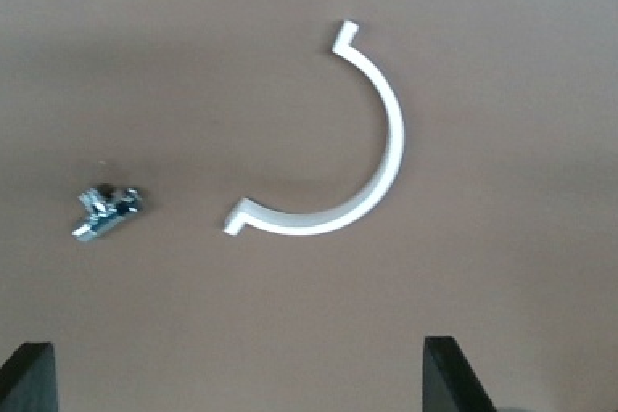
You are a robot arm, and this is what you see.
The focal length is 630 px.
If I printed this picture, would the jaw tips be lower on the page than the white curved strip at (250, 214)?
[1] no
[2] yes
[2] yes
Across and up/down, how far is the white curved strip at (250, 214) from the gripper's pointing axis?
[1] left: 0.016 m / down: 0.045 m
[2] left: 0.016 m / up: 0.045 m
[1] left: 0.016 m / down: 0.045 m
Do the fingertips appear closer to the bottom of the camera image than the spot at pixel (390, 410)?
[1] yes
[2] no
[2] no
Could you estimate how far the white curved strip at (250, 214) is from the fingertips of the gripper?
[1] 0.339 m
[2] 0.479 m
[1] 0.339 m
